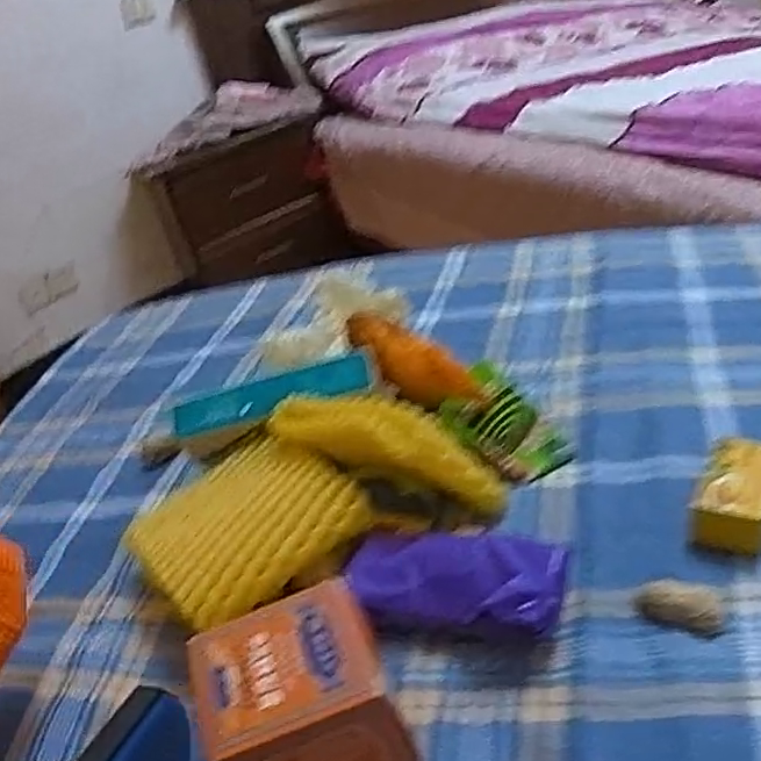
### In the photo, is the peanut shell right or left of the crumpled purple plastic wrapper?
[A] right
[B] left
[A]

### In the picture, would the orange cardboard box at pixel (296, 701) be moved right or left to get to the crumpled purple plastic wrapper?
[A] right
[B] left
[A]

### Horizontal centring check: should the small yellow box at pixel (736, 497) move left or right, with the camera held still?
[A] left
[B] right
[A]

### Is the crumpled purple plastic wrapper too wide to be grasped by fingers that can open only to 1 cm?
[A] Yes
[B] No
[A]

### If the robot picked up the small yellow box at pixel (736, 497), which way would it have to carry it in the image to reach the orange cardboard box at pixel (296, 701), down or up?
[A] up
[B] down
[B]

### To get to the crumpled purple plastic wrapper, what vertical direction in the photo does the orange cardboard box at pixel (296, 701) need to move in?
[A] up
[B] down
[A]

